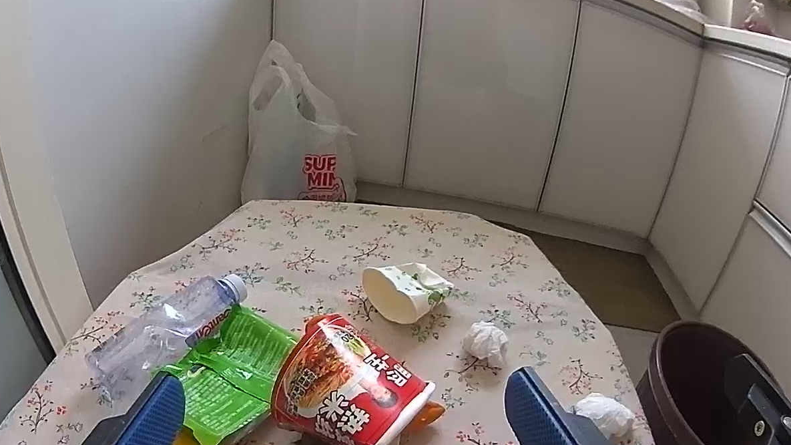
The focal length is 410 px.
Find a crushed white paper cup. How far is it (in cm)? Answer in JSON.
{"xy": [403, 292], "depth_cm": 40.9}
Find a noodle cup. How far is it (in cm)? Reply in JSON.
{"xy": [340, 389], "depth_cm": 23.1}
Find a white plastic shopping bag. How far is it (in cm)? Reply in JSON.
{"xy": [299, 139], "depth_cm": 93.1}
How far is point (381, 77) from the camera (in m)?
0.998
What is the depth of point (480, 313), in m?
0.449
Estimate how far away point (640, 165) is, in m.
0.936
